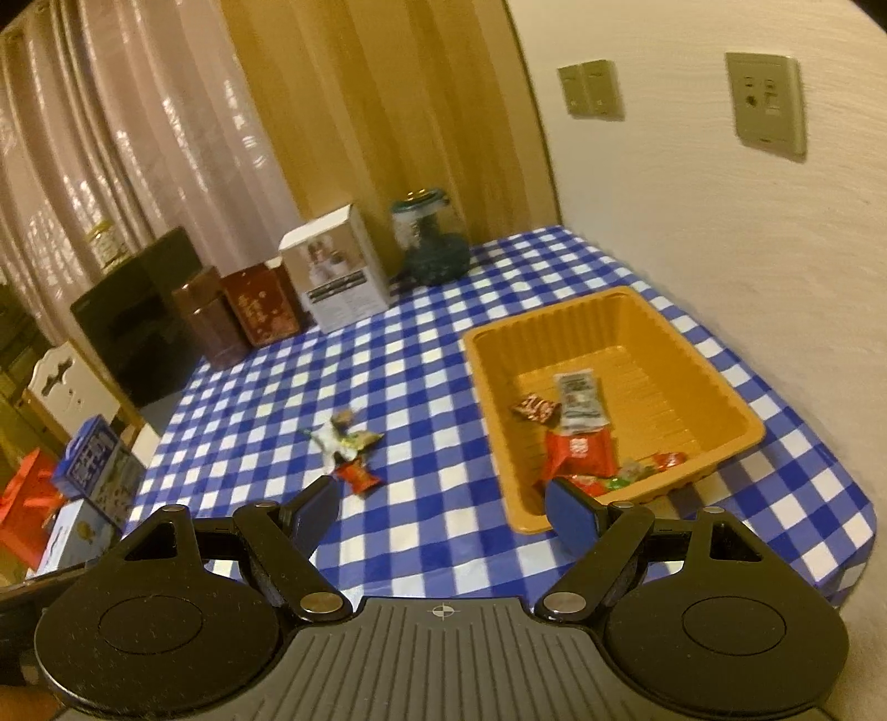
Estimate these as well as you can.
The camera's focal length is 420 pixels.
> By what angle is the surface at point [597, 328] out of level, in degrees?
73
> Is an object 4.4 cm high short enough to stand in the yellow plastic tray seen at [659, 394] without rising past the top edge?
yes
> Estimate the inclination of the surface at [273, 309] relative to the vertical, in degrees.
0
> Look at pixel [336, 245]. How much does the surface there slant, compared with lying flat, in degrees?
90
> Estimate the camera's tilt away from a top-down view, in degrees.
56
